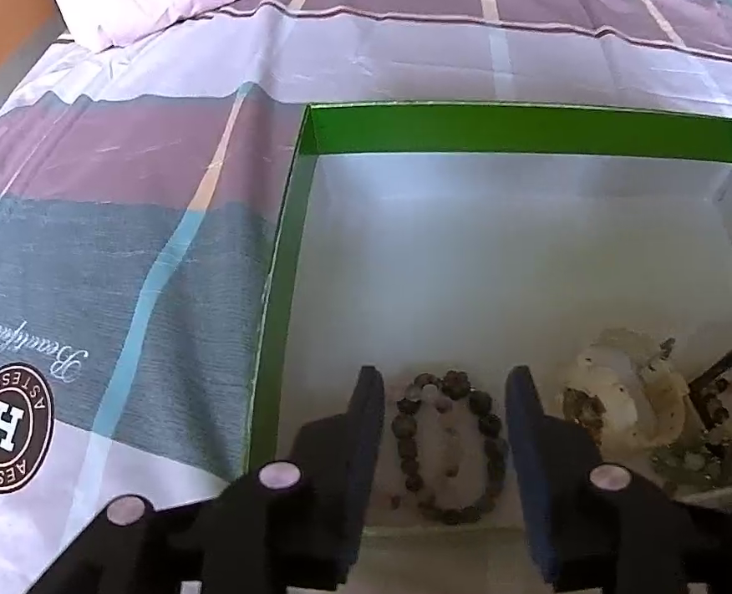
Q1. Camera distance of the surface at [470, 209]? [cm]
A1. The camera is 29.9 centimeters from the surface at [470, 209].

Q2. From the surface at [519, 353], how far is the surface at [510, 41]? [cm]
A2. My estimate is 31.3 centimeters.

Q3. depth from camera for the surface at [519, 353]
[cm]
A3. I'd say 24.8 centimeters.

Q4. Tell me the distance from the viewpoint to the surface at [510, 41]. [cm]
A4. Approximately 41.2 centimeters.

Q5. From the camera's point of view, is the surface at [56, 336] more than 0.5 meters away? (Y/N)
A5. N

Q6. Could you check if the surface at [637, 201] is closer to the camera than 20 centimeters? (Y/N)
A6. N

